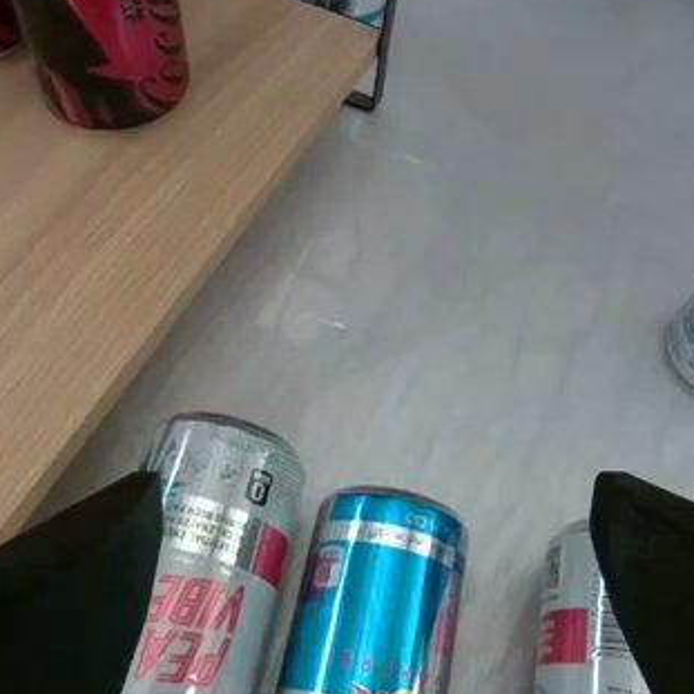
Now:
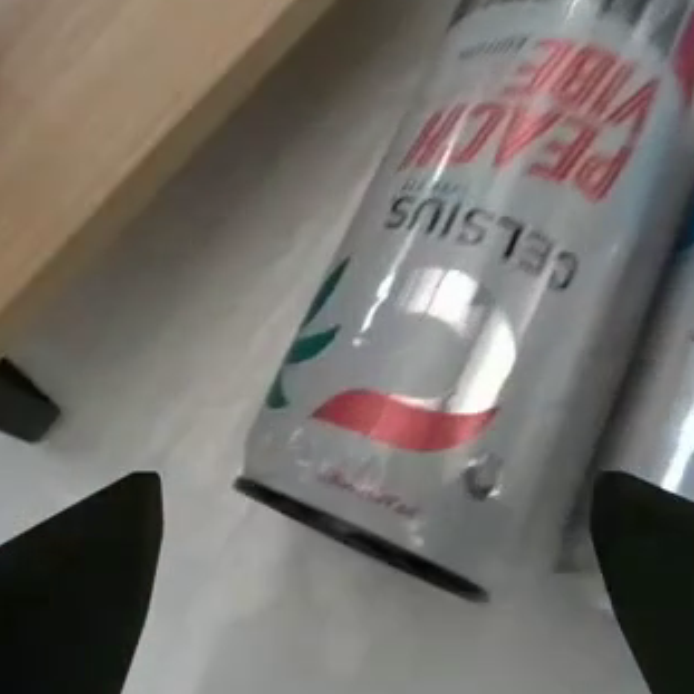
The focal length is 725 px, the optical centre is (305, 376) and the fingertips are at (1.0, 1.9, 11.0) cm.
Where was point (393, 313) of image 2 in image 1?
out of view
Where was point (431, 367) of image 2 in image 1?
out of view
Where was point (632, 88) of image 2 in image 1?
[225, 598]
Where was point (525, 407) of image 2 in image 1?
out of view
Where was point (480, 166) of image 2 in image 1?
[130, 681]
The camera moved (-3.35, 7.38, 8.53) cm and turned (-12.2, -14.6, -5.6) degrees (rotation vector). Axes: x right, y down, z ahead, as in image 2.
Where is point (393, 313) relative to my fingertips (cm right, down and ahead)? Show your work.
In image 1: out of view, so can't triangulate
Estimated depth ≈ 12.3 cm
Right of the camera = (x - centre x) * depth / focal length = (393 - 305) * 12.3 / 725 = 1.5 cm
Down from the camera = (y - centre y) * depth / focal length = (313 - 376) * 12.3 / 725 = -1.1 cm
From the fingertips = (right, down, depth) - fingertips = (1.5, -1.1, 12.3) - (1.0, 1.9, 11.0) = (0.5, -3.0, 1.3) cm
If I closed now, would that point be between the fingertips? no
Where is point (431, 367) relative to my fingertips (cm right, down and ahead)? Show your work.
In image 1: out of view, so can't triangulate
Estimated depth ≈ 11.7 cm
Right of the camera = (x - centre x) * depth / focal length = (431 - 305) * 11.7 / 725 = 2.0 cm
Down from the camera = (y - centre y) * depth / focal length = (367 - 376) * 11.7 / 725 = -0.1 cm
From the fingertips = (right, down, depth) - fingertips = (2.0, -0.1, 11.7) - (1.0, 1.9, 11.0) = (1.0, -2.0, 0.7) cm
If I closed now, would that point be between the fingertips? maybe
